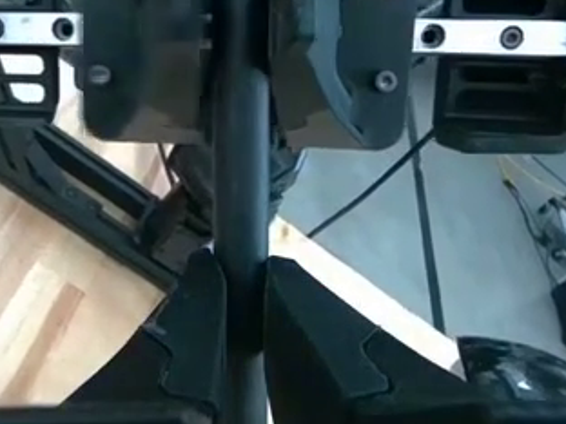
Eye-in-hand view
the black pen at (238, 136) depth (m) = 0.099
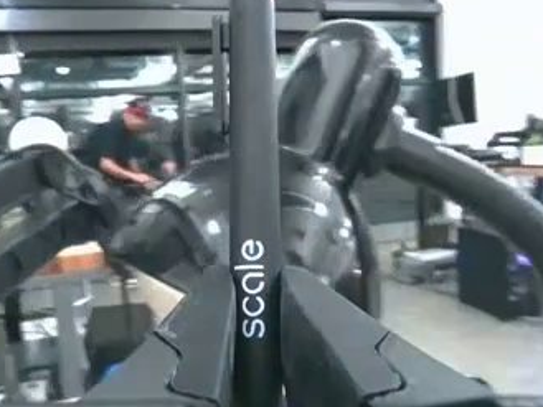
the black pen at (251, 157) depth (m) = 0.108
